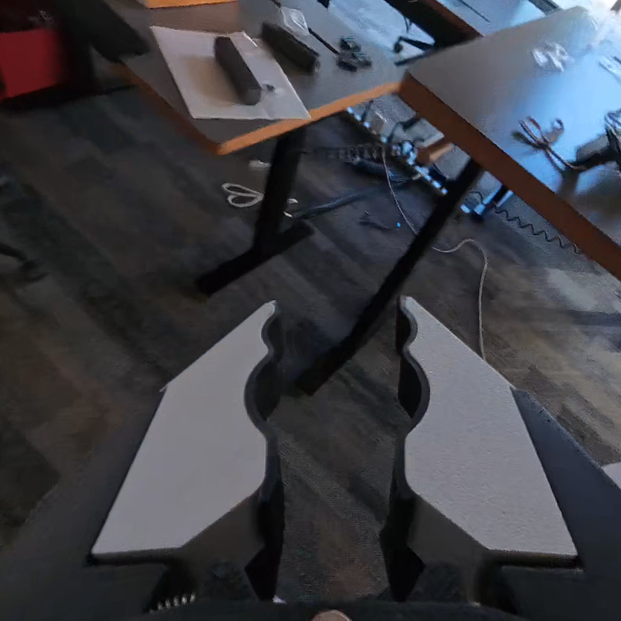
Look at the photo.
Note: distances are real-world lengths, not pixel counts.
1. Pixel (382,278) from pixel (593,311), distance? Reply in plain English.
Just about 119 cm.
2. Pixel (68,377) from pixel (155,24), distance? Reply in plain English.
Just about 95 cm.
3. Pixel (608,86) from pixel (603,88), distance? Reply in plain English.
Just about 2 cm.
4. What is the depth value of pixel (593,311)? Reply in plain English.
Around 208 cm.
